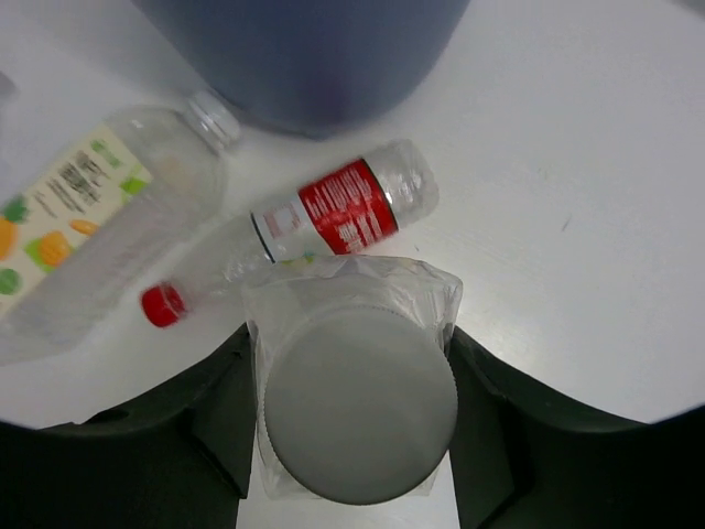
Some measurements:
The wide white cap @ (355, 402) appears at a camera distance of 8.7 cm.
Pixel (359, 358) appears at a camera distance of 8.8 cm.
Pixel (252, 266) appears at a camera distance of 30.5 cm.
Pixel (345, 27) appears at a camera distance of 18.6 cm.
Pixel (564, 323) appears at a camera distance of 35.9 cm.
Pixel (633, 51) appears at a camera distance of 36.5 cm.
